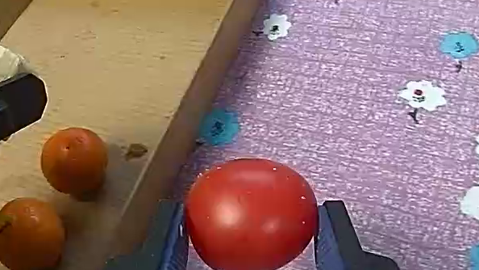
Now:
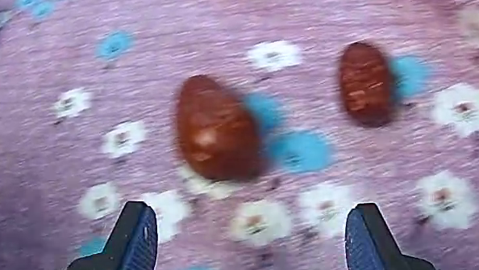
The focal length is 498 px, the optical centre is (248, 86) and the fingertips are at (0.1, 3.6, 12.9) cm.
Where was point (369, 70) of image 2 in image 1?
out of view
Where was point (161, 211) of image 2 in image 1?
out of view
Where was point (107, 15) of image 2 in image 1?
[436, 11]
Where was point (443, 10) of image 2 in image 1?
out of view
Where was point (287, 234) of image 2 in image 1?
out of view
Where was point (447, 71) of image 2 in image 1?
out of view
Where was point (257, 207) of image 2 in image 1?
out of view
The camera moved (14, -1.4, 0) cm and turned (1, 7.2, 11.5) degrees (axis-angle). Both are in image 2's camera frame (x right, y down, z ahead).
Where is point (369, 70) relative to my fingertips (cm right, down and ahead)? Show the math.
In image 1: out of view, so can't triangulate
Depth ≈ 16.8 cm
Right of the camera = (x - centre x) · depth / focal length = (369 - 248) · 16.8 / 498 = 4.1 cm
Down from the camera = (y - centre y) · depth / focal length = (70 - 86) · 16.8 / 498 = -0.5 cm
From the fingertips = (right, down, depth) - fingertips = (4.1, -0.5, 16.8) - (0.1, 3.6, 12.9) = (4.0, -4.1, 3.9) cm
If I closed now, would that point be between the fingertips? no
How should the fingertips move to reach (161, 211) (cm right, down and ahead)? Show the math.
In image 1: out of view, so can't triangulate
Depth ≈ 18.0 cm
Right of the camera ≈ -3.2 cm
Down from the camera ≈ 4.7 cm
From the fingertips = (right, down, depth) - fingertips = (-3.2, 4.7, 18.0) - (0.1, 3.6, 12.9) = (-3.3, 1.1, 5.1) cm
If I closed now, would that point be between the fingertips? no
